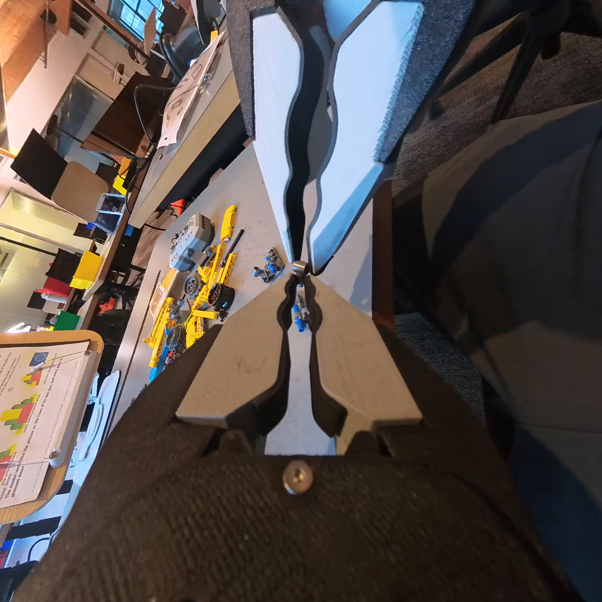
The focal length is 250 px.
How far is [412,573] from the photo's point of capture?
0.039 m

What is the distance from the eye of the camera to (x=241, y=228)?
1.177ft

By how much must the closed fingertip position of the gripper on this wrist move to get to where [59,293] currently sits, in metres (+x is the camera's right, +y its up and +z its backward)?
(-3.149, 0.089, -3.136)

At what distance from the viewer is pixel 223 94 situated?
373mm

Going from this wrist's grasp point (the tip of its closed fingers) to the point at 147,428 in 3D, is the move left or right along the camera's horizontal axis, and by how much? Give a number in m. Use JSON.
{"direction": "left", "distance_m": 0.037}

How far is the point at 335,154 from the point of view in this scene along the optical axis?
102mm

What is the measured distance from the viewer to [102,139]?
0.739m

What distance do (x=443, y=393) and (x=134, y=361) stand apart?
0.625 meters

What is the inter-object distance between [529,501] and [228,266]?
1.120 ft

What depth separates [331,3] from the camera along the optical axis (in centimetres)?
9.9

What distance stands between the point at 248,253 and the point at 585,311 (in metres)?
0.298

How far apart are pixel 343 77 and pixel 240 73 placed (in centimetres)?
5.1

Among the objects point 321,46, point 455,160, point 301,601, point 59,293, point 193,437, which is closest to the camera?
point 301,601

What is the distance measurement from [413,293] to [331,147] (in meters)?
0.209

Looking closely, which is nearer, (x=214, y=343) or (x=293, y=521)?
(x=293, y=521)

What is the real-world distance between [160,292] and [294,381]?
481mm

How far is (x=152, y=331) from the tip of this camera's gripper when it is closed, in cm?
40.0

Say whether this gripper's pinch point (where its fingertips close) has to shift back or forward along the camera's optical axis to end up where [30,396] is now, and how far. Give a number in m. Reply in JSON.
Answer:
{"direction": "forward", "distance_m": 0.321}

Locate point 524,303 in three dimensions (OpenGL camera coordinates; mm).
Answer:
(160, -1, -181)

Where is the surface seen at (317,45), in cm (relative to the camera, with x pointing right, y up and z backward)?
(0.7, 9.9, -9.8)

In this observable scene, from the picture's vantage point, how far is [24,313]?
15.600ft

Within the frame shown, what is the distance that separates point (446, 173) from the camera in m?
0.260

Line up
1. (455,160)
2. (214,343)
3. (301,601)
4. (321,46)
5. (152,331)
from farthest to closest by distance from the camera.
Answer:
(152,331)
(455,160)
(321,46)
(214,343)
(301,601)

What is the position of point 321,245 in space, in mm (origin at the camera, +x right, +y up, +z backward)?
(10, 28, -126)

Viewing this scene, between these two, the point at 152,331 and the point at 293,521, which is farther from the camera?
the point at 152,331

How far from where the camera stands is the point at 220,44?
0.471 meters

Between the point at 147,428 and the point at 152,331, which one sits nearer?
the point at 147,428
